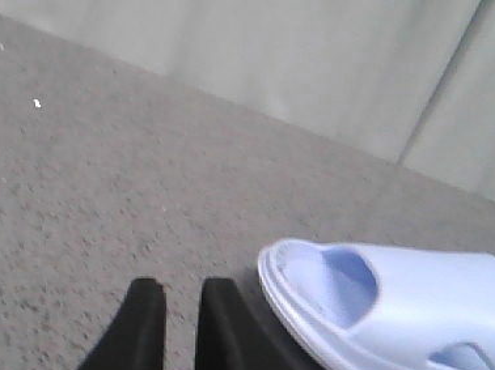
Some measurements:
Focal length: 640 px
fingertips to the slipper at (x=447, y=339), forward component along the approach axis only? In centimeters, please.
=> 13.0 centimeters
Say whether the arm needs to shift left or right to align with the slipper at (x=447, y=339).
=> right
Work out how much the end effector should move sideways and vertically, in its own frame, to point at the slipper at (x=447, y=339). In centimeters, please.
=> 11.3 centimeters to the right; 10.4 centimeters down
